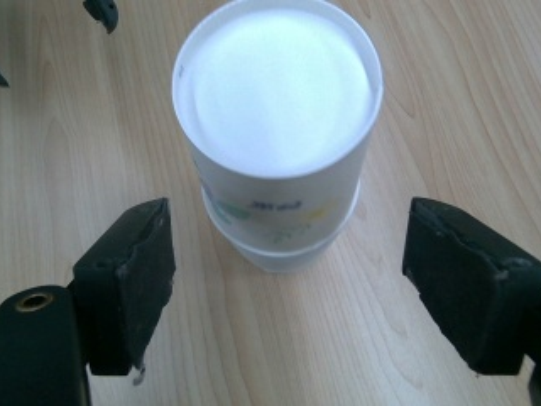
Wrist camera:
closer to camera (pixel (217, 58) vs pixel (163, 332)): pixel (217, 58)
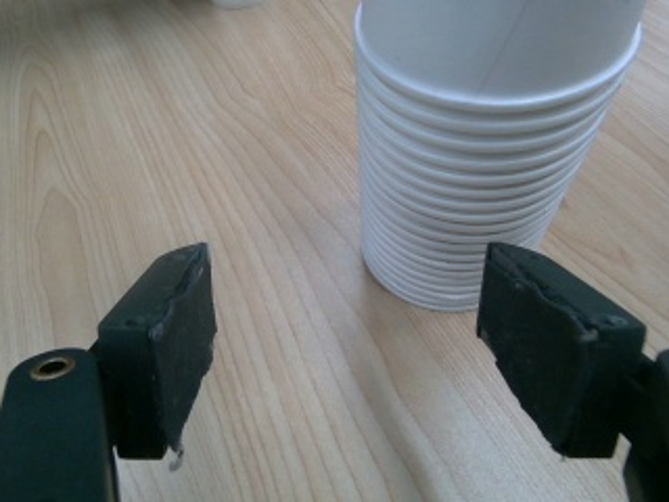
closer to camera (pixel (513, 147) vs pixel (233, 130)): pixel (513, 147)
